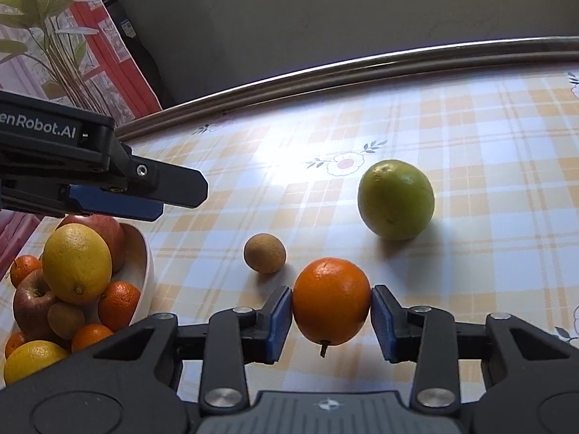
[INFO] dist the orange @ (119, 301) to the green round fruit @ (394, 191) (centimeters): 19.4
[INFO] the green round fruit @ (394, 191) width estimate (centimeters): 4.4
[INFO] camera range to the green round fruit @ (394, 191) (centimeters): 19.4
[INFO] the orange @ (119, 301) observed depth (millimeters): 213
